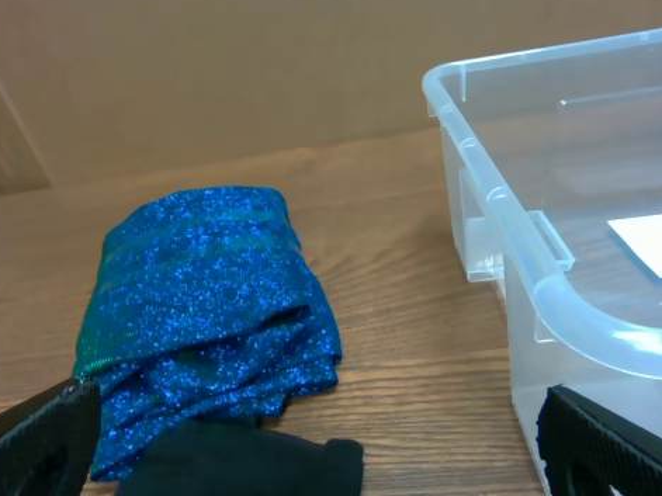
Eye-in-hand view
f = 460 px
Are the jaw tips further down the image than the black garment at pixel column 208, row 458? no
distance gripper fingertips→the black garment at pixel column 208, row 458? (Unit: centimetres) 15.7
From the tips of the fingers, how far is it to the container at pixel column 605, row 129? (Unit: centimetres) 34.4
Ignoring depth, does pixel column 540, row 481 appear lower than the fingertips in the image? yes
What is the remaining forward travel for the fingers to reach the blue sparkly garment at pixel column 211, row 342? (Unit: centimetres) 14.2
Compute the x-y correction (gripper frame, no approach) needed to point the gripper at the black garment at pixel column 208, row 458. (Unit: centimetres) 5.3 left / 12.2 down
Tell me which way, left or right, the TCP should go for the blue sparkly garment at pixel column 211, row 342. left
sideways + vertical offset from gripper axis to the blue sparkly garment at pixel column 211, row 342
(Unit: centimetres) 6.2 left / 9.6 down
